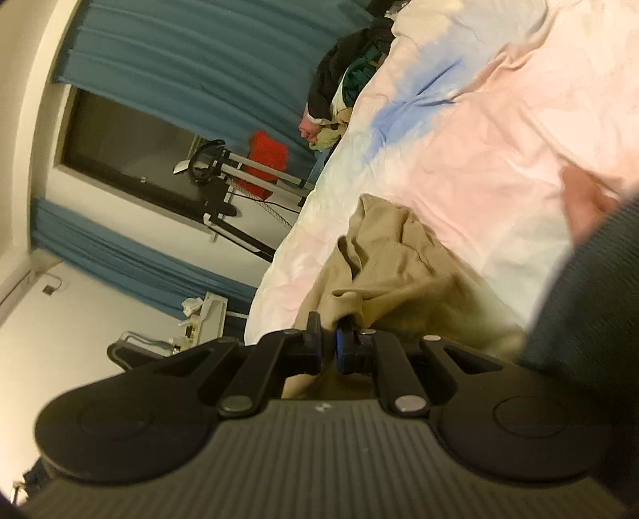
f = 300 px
> Is the point at (159, 103) in excess of 2 m from the lens? Write 1 for yes and 0 for no.
0
> Between the point at (263, 36) and the point at (112, 135), how far is it (meters)? Round it.
Close to 1.2 m.
> Which one is more distant from the lens: the point at (112, 135) or the point at (263, 36)?
The point at (112, 135) is further.
> Of the point at (447, 129) and the point at (360, 129), which sits deeper in the scene?
The point at (360, 129) is further away.
> How far off is the point at (80, 265) from whoever took this picture (meters)? Round it.
1.7 m, roughly.
